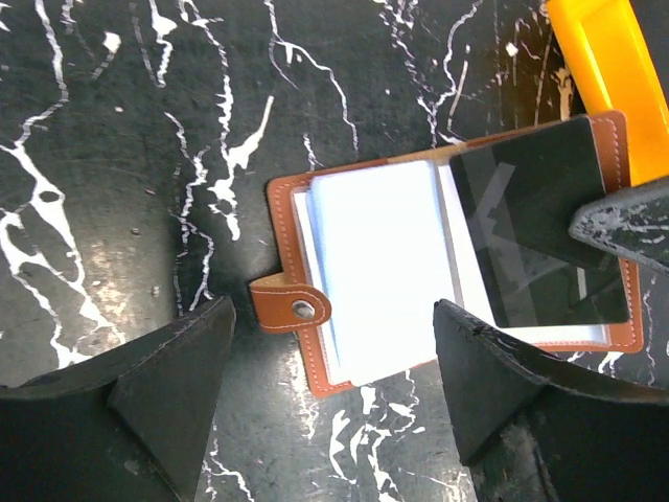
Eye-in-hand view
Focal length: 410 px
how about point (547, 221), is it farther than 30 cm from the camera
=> No.
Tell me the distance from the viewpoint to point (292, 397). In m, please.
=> 0.192
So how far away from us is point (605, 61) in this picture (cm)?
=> 18.5
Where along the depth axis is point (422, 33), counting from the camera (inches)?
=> 7.7
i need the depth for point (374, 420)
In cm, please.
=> 20.5
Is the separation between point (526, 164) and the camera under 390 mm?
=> Yes.
